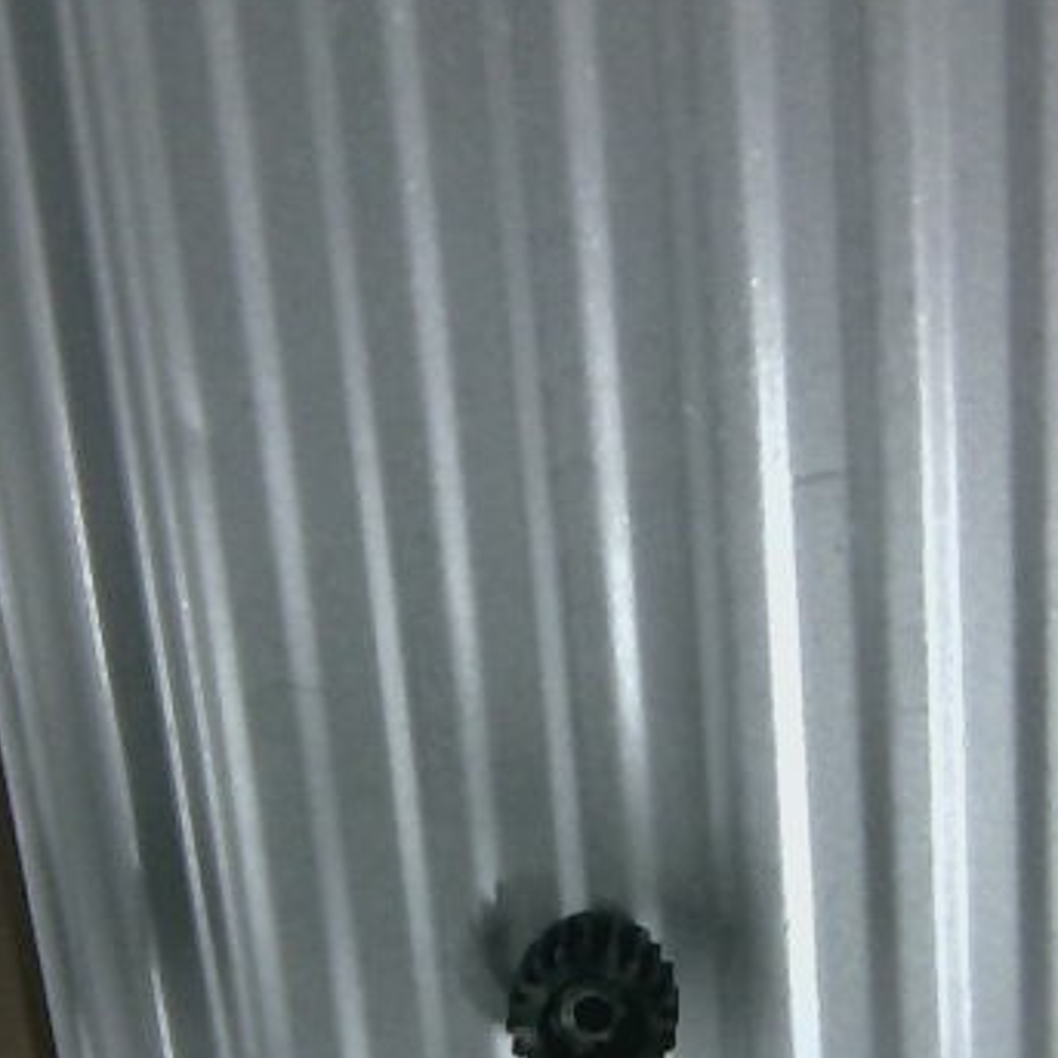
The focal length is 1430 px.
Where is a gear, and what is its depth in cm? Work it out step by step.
Location: (590, 1016)
Endpoints: (518, 968), (670, 1044)
Size in the image = sqrt((670 - 518)**2 + (1044 - 968)**2) = 170 px
Real size ~ 2.2 cm
Depth = focal length * real size / size in the image = 1430 * 2.2 / 170 = 18.5 cm
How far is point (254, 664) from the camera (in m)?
0.180
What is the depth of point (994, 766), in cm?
18.6
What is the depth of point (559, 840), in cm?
18.6
